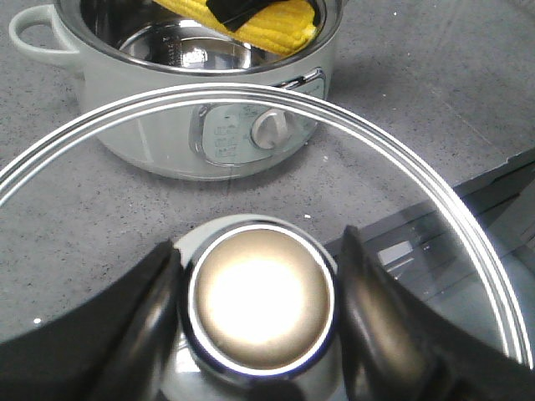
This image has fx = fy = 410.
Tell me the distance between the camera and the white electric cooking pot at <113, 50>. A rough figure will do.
286 mm
